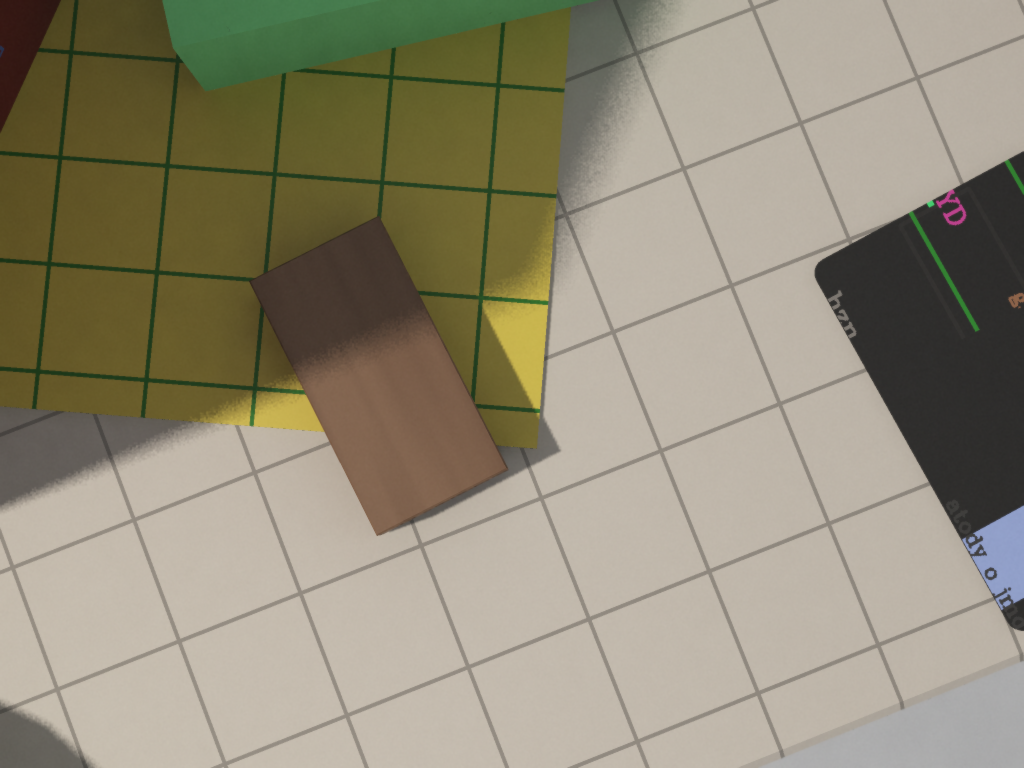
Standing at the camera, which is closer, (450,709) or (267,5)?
(267,5)

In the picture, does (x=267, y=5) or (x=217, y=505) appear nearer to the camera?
(x=267, y=5)

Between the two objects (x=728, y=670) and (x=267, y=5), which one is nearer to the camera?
(x=267, y=5)

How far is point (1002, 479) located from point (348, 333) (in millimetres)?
136

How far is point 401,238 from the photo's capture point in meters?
0.30

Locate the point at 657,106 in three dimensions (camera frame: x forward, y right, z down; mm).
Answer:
(308, 30, -58)

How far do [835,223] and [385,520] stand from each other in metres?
0.11

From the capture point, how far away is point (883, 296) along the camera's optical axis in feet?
1.00

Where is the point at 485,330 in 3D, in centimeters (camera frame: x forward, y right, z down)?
(30.3, -0.5, -1.1)

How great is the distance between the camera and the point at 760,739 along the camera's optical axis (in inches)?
11.73

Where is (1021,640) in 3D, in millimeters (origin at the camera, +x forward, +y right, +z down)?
(299, 103, 52)

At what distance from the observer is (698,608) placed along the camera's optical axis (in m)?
0.30

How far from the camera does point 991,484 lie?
301 millimetres

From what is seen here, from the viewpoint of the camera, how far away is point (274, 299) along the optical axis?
289mm

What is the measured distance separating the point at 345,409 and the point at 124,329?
5.2 cm

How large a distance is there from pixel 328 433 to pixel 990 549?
0.446ft

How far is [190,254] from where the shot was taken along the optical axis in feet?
1.00

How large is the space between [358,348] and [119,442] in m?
0.06

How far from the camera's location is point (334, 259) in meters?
0.29

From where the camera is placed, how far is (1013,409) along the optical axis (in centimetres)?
30.2

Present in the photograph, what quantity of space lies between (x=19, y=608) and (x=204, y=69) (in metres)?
0.12
